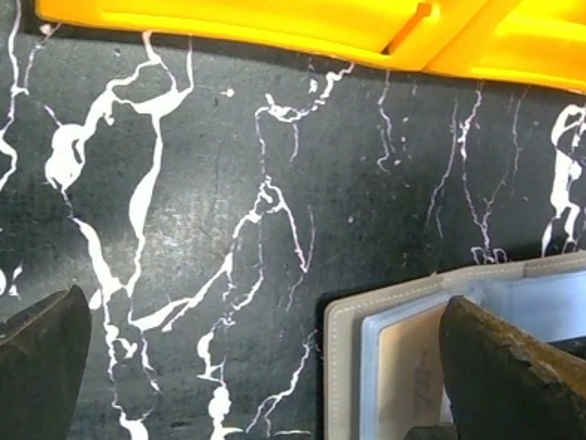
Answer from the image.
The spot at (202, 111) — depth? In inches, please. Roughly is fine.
about 8 in

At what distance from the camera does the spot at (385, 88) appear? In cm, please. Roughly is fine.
about 25 cm

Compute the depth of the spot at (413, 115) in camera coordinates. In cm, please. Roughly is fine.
about 25 cm

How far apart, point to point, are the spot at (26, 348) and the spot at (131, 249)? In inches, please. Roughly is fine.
about 4 in

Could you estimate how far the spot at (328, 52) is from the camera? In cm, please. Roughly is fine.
about 20 cm

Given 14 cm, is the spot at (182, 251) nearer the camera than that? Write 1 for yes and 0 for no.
0

